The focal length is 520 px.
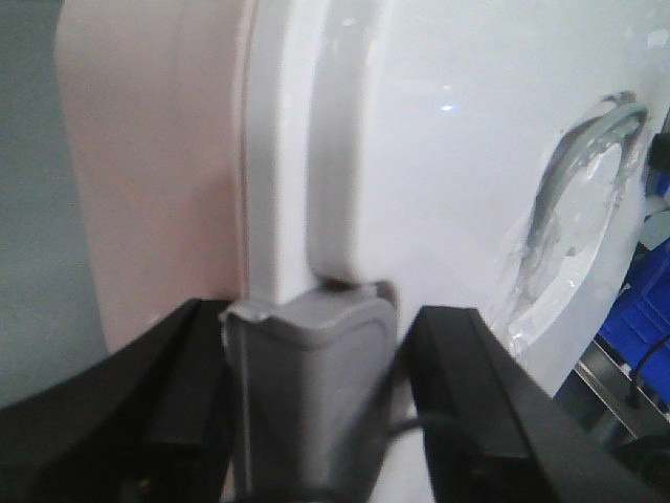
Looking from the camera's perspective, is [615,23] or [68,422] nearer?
[68,422]

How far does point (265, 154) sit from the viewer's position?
89 millimetres

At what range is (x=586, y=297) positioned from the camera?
0.323 m

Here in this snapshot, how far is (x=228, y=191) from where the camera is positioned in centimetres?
9.9

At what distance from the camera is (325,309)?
0.095m

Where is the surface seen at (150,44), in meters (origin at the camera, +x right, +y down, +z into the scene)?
(-0.032, -0.034, 0.095)

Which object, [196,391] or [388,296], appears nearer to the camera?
[196,391]

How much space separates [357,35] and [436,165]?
3.9cm

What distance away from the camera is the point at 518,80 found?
131 millimetres

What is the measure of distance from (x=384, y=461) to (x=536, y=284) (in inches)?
4.22

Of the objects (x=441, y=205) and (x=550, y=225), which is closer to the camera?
(x=441, y=205)

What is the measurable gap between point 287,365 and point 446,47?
68mm

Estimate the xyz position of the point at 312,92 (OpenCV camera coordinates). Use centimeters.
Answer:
(-0.2, -2.4, 8.9)

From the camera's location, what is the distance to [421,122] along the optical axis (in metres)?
0.103

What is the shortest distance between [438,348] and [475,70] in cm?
6.0

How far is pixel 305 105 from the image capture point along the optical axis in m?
0.088

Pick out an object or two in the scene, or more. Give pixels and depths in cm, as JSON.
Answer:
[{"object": "glossy lid", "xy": [450, 158], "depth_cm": 11.7}]

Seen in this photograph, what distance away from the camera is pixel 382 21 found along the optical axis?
3.26 inches
